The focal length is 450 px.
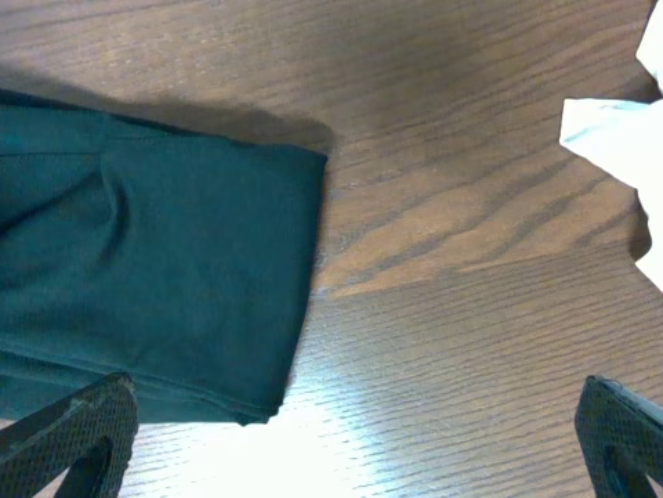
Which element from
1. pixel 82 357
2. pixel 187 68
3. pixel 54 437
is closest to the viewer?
pixel 54 437

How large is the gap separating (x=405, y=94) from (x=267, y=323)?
0.506 feet

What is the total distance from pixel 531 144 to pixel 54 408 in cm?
25.4

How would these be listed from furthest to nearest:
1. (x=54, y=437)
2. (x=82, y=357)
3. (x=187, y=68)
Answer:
(x=187, y=68)
(x=82, y=357)
(x=54, y=437)

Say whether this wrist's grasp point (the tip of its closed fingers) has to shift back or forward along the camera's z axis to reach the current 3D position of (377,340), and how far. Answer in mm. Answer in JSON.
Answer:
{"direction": "forward", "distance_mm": 161}

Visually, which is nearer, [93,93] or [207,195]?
[207,195]

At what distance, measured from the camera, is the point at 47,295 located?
250 mm

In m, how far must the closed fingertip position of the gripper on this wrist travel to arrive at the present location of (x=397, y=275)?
0.166

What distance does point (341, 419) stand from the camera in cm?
25.6

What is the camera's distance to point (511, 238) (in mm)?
252

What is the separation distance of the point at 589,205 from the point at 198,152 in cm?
22.4

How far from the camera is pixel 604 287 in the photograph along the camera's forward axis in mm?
246

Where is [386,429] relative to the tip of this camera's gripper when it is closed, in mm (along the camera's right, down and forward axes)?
(26, 68, 159)

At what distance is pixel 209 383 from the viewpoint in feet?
0.828

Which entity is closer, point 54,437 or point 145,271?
point 54,437

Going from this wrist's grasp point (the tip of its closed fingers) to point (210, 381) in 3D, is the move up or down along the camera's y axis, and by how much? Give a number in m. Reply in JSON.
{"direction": "down", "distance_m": 0.039}

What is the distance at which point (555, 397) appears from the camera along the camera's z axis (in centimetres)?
24.6

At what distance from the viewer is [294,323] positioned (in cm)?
25.9

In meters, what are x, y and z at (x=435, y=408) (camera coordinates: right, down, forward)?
(0.060, 0.091, 0.252)

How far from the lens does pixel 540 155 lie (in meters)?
0.252

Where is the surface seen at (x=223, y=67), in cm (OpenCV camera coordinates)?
(-6.4, -10.9, 27.0)

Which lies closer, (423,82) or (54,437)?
(54,437)

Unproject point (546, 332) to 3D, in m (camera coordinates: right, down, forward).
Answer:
(0.122, 0.048, 0.248)

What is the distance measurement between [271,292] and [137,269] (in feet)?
0.246

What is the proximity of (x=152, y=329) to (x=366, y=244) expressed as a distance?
128mm

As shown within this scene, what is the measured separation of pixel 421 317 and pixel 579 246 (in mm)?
99

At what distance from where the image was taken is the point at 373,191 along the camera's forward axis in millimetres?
260
